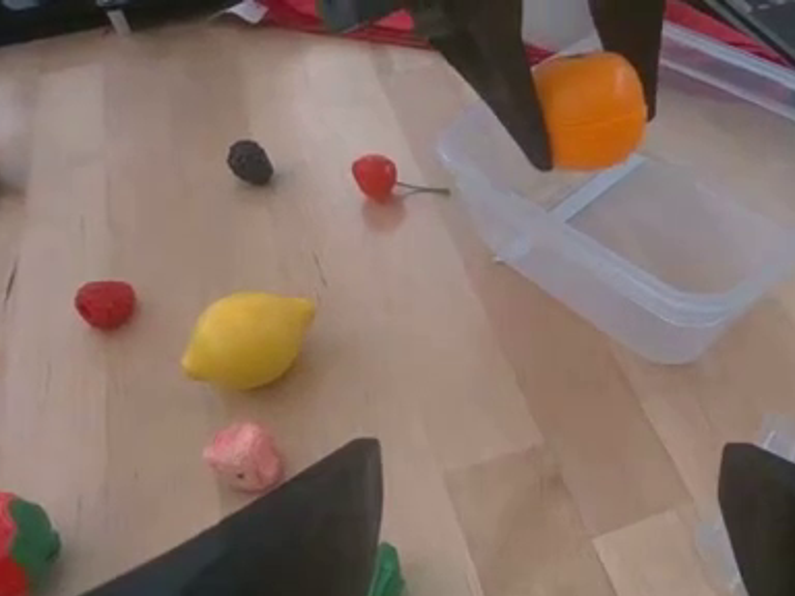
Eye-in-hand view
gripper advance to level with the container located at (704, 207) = 29 centimetres
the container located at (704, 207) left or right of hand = right
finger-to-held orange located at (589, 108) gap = 22 centimetres
